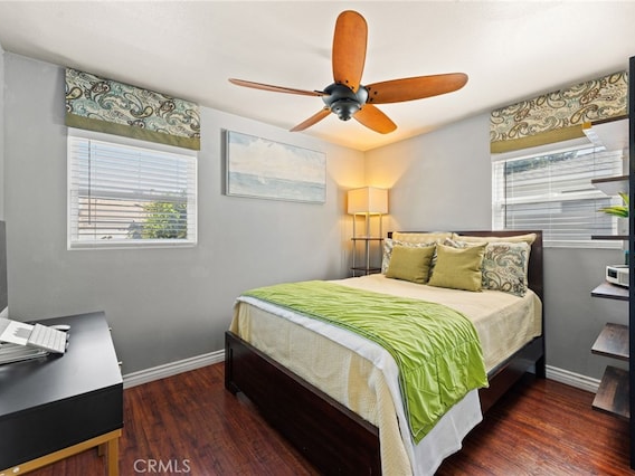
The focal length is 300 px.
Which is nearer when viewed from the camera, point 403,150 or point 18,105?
point 18,105

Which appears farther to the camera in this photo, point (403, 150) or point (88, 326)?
point (403, 150)

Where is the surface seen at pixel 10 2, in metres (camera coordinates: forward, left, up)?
(1.71, 1.64, 1.26)

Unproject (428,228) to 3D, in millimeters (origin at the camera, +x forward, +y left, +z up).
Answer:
(3538, -1321, 113)

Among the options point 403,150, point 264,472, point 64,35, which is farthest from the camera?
point 403,150

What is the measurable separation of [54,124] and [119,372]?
2088 mm

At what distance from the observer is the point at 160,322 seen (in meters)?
2.75

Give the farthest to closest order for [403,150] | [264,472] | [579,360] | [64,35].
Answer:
[403,150] > [579,360] > [64,35] > [264,472]

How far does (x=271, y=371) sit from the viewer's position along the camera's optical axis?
6.38 feet

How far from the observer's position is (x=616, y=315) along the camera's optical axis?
2245 millimetres

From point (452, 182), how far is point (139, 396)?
3530 millimetres

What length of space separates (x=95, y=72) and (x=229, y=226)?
62.6 inches

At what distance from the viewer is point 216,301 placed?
307cm

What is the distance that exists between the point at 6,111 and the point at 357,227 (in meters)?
3.51

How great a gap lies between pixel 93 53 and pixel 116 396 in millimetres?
2251

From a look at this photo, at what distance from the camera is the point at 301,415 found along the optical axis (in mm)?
1683

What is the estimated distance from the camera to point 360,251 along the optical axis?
14.1ft

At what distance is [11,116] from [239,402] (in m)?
2.56

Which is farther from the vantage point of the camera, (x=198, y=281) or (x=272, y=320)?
(x=198, y=281)

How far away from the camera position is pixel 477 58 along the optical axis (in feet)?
6.84

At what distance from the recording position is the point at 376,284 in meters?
2.87

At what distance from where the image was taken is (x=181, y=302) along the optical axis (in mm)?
2859

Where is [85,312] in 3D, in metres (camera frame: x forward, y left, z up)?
(2.43, 1.78, -0.57)
